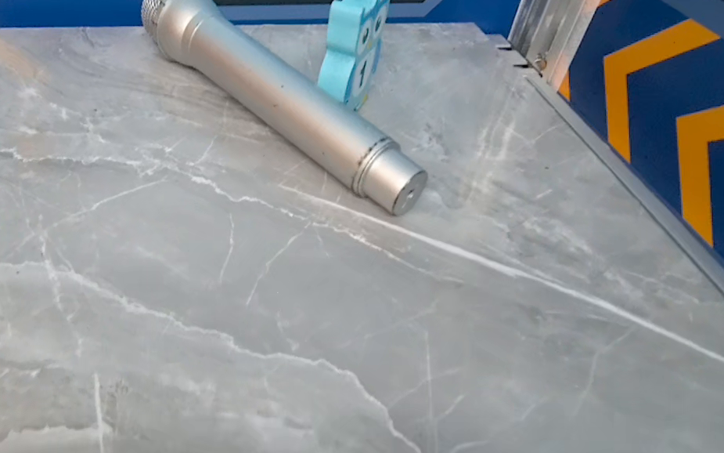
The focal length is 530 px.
Is the spot at <116, 297> nearer than 9 centimeters to the camera or not? Return a boolean.
False
I want to know how far the spot at <594, 114> is from the camera. Answer in cm. Digits only.
48.7
Based on this photo, what's the distance between the spot at <594, 114> and the spot at <293, 443>, in cm? Digits only.
39.2
The spot at <217, 87> is how far from the spot at <160, 196>, in cm? Digits only.
11.4
